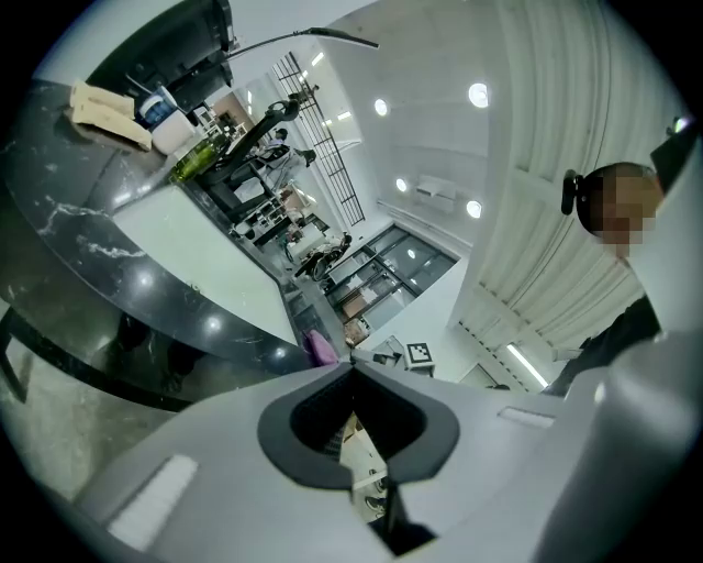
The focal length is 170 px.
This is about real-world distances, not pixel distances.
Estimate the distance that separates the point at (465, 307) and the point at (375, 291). 3.02 m
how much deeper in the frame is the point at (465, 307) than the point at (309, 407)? 2.83 m
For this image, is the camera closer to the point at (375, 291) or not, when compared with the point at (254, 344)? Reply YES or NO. NO
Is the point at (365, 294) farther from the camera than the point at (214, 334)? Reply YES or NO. YES
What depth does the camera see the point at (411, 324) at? 4.18 m
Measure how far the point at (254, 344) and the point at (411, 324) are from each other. 4.45 m
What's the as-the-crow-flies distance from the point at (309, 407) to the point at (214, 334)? 0.18 m
